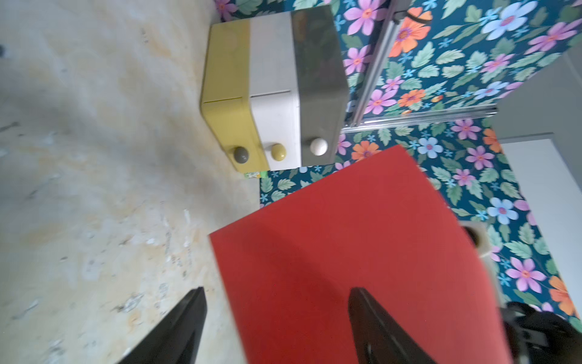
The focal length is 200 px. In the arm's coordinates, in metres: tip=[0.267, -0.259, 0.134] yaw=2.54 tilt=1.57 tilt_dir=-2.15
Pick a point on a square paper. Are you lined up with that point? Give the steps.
Square paper: at (362, 251)
Going straight down, the gripper lands at: (37, 321)
Offset right in the image ≈ 0.001 m
Offset up in the image ≈ 0.022 m
Image right, in the arm's axes = (cos(yaw), sin(yaw)) = (cos(2.54), sin(2.54)) = (-0.824, 0.566)
Image up, in the arm's axes = (-sin(yaw), cos(yaw)) = (-0.566, -0.824)
Move = offset right × image right + offset up × image up = 0.001 × (-0.824, 0.566) + 0.022 × (-0.566, -0.824) = (-0.013, -0.018) m
Goal = tip + move = (0.267, -0.259) + (-0.013, -0.018) = (0.254, -0.277) m
Distance to move = √((-0.013)² + (-0.018)²) = 0.022 m
Lined up (within 0.02 m)? 0.022 ≥ 0.02, so no
